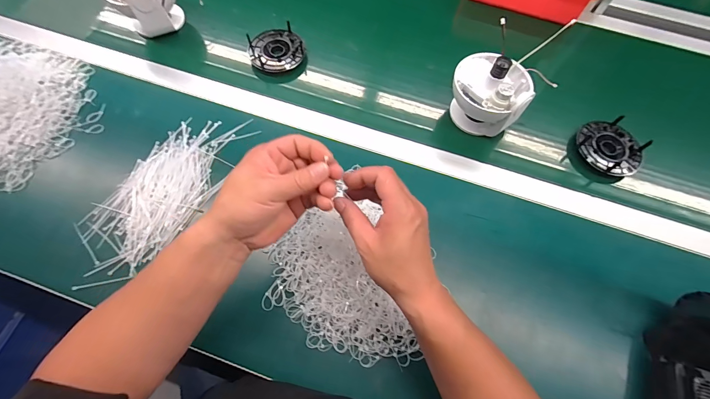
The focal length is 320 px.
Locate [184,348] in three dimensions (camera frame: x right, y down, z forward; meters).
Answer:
(-0.181, 0.158, 0.346)

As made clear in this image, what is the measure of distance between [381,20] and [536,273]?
2.159ft

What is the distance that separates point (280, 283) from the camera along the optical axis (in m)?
0.432

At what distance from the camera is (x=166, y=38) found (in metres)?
0.629

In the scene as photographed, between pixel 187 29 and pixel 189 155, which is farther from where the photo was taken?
pixel 187 29

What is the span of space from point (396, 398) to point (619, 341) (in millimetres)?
300

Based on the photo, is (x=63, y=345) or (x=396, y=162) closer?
(x=63, y=345)

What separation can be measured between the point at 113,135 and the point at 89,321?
1.079 feet

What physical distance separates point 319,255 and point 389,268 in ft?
0.509

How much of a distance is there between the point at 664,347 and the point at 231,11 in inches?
35.01

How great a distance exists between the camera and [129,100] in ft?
1.772

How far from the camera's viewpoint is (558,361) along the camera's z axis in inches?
15.90

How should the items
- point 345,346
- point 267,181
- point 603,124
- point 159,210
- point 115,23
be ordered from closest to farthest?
point 267,181 → point 345,346 → point 159,210 → point 603,124 → point 115,23

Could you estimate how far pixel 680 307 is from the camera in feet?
1.278

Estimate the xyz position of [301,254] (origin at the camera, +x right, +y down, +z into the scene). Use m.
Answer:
(-0.072, 0.074, 0.435)

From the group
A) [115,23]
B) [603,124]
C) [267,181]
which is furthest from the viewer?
[115,23]

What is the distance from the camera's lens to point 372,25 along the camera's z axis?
0.782 m

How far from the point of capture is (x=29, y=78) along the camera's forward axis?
544 mm

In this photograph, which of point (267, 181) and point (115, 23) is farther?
point (115, 23)

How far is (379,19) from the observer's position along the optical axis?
0.775 metres

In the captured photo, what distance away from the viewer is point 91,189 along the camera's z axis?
0.481 m

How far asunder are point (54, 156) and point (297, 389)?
50.8 cm

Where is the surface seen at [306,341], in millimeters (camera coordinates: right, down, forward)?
(-60, 178, 408)
